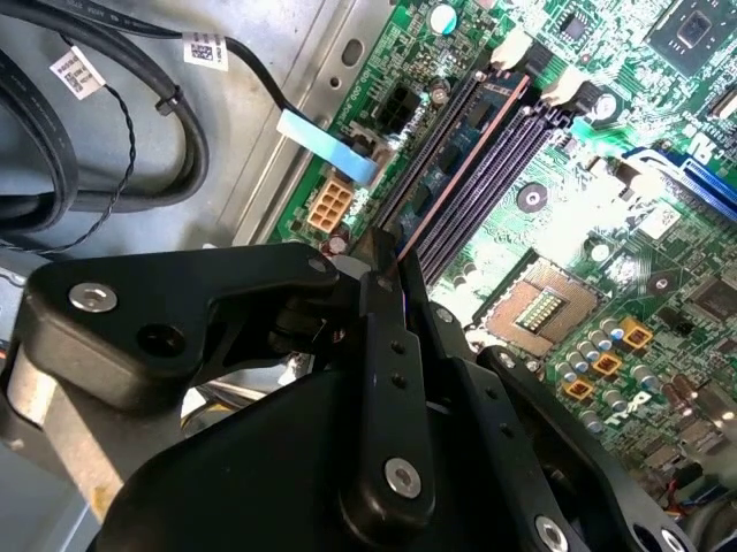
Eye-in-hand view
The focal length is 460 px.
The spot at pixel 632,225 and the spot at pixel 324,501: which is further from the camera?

spot at pixel 632,225

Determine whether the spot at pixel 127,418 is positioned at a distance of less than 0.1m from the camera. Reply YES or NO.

YES

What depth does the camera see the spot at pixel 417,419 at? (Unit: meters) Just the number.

0.075

